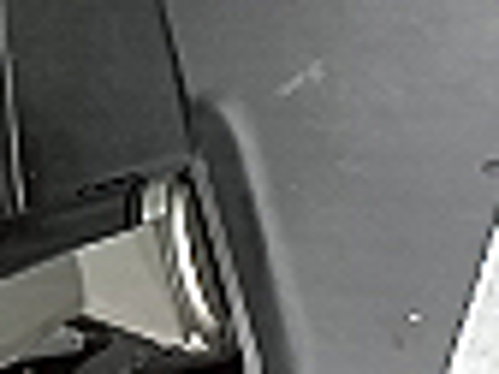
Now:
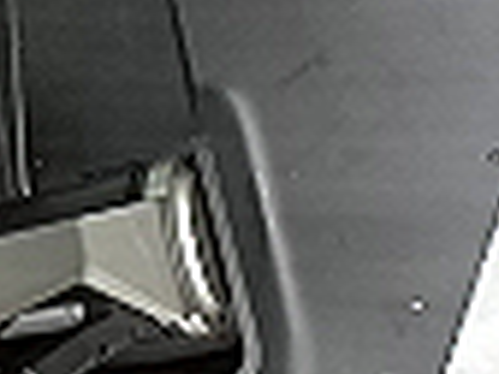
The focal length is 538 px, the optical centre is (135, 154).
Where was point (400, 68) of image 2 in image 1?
[395, 79]
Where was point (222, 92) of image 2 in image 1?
[217, 108]
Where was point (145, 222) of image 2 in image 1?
[143, 249]
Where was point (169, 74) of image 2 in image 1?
[162, 86]
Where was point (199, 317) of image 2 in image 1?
[199, 337]
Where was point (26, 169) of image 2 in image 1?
[21, 181]
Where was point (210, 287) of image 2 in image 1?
[210, 309]
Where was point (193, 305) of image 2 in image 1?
[193, 325]
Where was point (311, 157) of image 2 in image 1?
[307, 170]
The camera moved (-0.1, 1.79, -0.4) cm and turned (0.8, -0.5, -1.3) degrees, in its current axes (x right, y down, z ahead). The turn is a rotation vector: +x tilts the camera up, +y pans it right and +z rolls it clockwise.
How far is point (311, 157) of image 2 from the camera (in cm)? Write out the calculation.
Same point in image 1: (307, 170)
Lens distortion: small
Corrected for the turn = (307, 170) rotated by (-0.8, 0.5, 1.3) degrees = (312, 182)
Parallax in y = 182 - 157 = 25 px
Pixels from centre = 182 - 154 = 28 px
Depth = (focal length * move down - pixels from centre * move ahead) / parallax = (538 * 1.79 - 28 * (-0.4)) / 25 = (963.02 - (-11.2)) / 25 = 974.22 / 25 = 39.0 cm
